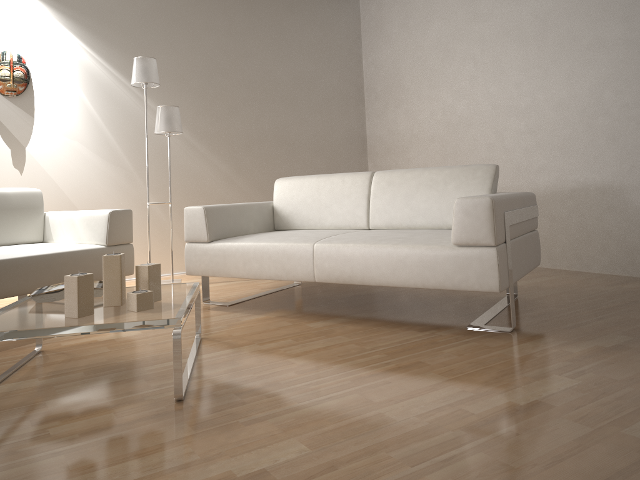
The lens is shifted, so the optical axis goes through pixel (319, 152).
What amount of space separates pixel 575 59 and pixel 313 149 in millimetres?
2512

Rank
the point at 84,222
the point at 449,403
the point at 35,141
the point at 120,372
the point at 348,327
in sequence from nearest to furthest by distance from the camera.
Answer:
the point at 449,403
the point at 120,372
the point at 348,327
the point at 84,222
the point at 35,141

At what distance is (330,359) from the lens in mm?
2047

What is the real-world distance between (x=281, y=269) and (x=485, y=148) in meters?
2.38

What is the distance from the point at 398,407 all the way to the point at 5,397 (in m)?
1.28

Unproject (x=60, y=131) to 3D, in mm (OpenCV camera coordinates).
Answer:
(-1972, -159, 4167)

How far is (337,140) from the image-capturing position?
5566 millimetres

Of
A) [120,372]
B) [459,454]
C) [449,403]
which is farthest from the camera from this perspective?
[120,372]

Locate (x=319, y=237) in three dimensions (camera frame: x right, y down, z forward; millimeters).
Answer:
(-2, 437, 2802)

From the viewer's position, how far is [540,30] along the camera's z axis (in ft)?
13.3

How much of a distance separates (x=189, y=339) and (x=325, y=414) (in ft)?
3.55

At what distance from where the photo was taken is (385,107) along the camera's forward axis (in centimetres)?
553

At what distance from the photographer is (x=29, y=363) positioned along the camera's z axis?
7.14 feet

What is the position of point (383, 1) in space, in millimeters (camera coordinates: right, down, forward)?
(644, -1531, 5554)

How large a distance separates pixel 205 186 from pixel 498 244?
3051mm

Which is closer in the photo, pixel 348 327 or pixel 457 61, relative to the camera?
pixel 348 327

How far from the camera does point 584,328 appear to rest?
2.32 meters

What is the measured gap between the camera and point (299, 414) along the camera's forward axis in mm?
1552

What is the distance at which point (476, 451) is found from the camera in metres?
1.29

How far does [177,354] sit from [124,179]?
296cm

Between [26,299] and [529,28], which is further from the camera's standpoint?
[529,28]

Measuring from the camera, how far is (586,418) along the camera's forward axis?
4.73 feet
